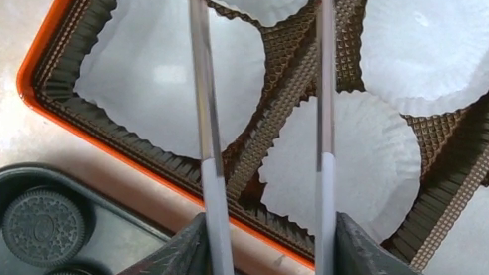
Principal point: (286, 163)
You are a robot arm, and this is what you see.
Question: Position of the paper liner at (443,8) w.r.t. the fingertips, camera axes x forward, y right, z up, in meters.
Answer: (0.095, 0.093, 0.109)

